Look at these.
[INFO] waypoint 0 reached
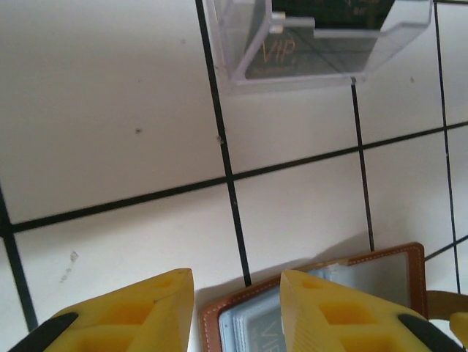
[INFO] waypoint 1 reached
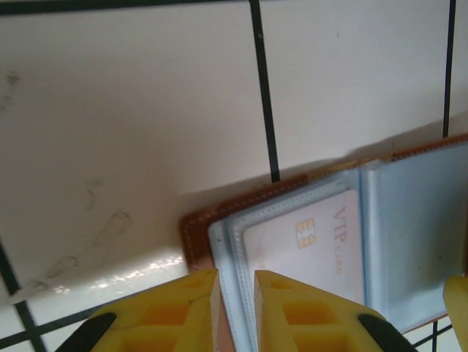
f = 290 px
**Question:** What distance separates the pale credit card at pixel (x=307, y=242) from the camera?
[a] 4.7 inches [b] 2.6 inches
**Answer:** [a] 4.7 inches

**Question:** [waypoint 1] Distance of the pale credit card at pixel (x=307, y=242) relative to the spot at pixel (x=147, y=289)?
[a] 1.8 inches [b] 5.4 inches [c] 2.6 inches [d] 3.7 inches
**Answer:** [c] 2.6 inches

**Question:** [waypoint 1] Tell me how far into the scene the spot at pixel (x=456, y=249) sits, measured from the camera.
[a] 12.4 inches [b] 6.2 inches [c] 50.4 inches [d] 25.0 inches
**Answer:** [b] 6.2 inches

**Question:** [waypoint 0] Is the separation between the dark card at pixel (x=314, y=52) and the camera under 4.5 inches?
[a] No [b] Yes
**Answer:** [a] No

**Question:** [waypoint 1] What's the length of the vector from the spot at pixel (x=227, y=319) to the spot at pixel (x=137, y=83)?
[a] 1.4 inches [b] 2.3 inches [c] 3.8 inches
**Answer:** [c] 3.8 inches

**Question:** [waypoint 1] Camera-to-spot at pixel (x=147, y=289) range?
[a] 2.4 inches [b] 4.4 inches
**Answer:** [b] 4.4 inches

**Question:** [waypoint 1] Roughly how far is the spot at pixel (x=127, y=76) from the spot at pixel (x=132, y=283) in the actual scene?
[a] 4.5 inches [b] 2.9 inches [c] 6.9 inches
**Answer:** [b] 2.9 inches

